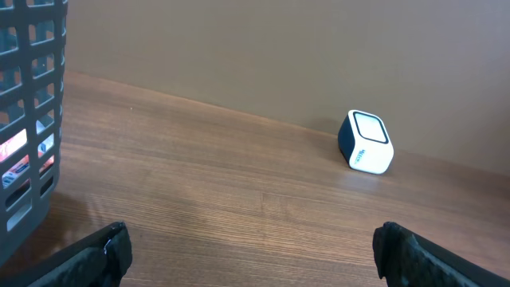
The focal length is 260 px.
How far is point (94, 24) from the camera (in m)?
0.519
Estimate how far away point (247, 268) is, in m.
0.280
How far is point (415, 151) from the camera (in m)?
0.706
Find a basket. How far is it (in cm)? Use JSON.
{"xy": [29, 119], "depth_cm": 18.0}
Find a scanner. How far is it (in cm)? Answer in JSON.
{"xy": [366, 143], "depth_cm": 51.1}
